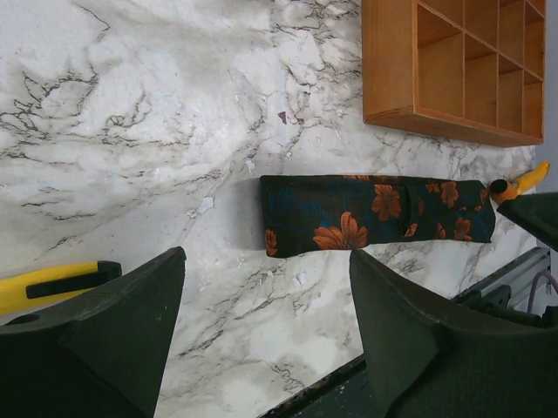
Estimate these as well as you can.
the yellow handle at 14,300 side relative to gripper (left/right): left
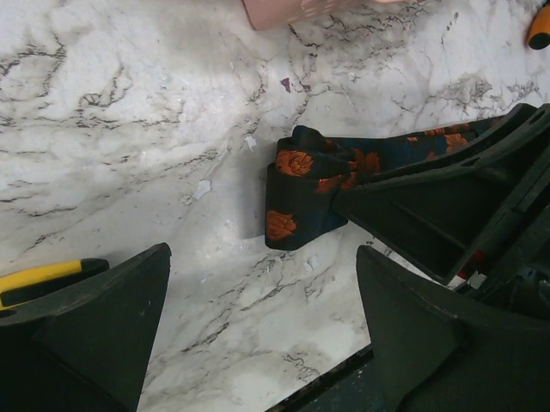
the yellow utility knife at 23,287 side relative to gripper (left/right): left
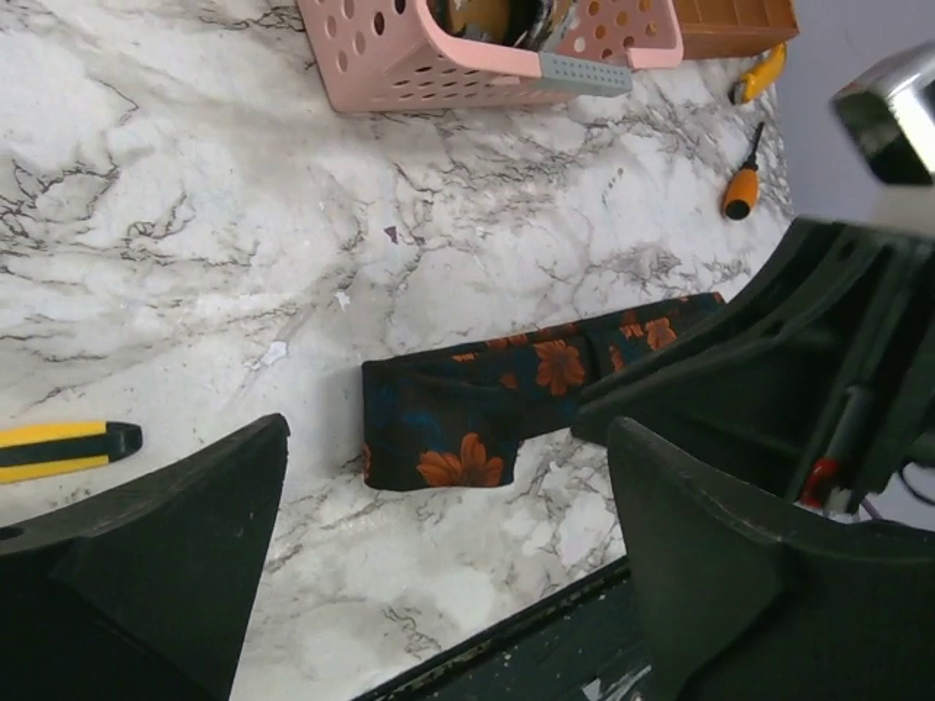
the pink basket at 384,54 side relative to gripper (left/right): left
